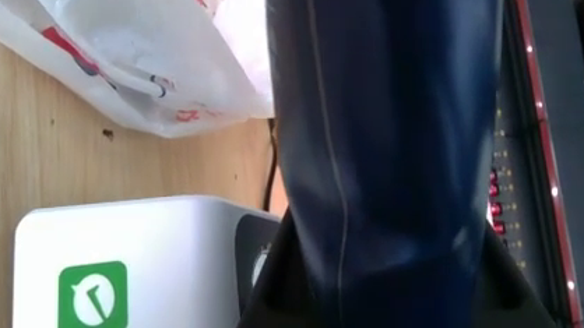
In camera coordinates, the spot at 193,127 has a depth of 20.9 cm.
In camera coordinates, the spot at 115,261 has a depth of 12.3 cm.
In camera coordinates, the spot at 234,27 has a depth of 29.0 cm.
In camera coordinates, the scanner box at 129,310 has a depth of 11.9 cm.
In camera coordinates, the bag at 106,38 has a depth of 15.3 cm.
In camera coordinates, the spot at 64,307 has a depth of 12.1 cm.
